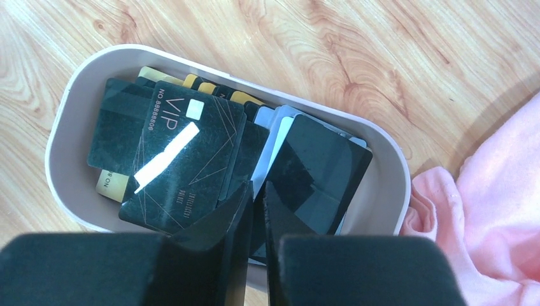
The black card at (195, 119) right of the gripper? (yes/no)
No
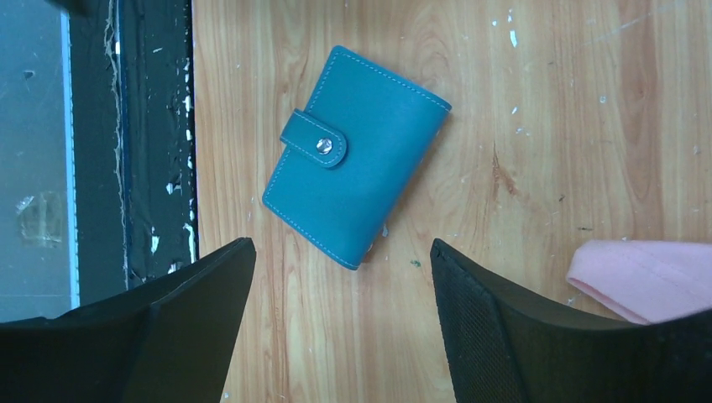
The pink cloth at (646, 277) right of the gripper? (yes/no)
Yes
